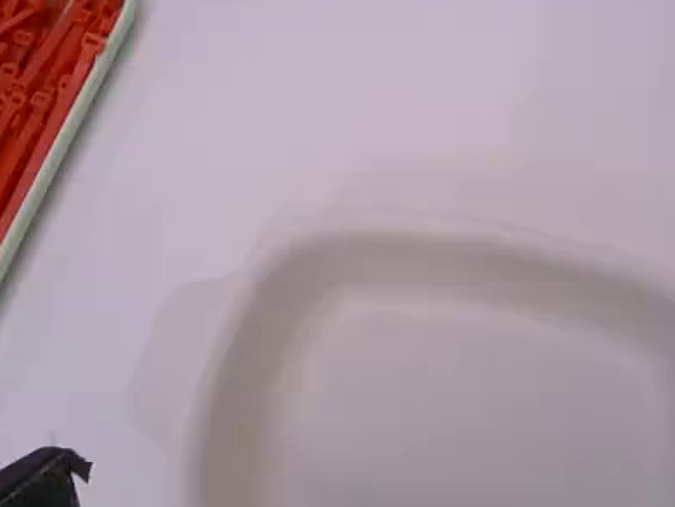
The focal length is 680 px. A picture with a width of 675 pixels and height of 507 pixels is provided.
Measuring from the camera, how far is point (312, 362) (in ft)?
0.925

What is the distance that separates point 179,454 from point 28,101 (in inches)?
7.99

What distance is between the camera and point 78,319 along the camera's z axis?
31.2cm

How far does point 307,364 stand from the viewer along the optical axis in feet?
0.924

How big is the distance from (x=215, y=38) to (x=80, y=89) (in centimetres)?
7.3

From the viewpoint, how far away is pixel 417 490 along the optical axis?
25.5 centimetres

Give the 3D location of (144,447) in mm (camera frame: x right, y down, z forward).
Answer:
(-77, 78, 283)

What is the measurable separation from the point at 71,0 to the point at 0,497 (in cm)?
35.4

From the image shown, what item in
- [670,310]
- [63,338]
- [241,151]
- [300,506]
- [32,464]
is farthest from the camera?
[241,151]

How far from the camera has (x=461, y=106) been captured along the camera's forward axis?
1.054 feet

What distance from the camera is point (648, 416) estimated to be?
0.817ft

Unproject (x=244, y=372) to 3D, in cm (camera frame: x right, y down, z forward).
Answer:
(-3.5, 4.6, 26.6)

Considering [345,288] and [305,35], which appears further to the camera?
[305,35]

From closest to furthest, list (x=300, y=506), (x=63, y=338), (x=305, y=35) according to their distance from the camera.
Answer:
(x=300, y=506) → (x=63, y=338) → (x=305, y=35)

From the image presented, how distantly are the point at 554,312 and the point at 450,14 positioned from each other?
0.169 meters

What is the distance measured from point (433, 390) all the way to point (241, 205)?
0.124 meters

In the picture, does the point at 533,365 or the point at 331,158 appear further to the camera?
the point at 331,158

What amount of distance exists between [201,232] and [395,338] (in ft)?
0.342

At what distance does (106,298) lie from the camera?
314mm

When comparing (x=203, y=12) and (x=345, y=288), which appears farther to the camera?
(x=203, y=12)

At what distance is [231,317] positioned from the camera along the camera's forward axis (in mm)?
256

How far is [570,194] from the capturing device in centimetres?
29.4

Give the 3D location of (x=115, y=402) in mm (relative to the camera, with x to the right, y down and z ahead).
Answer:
(-92, 62, 293)
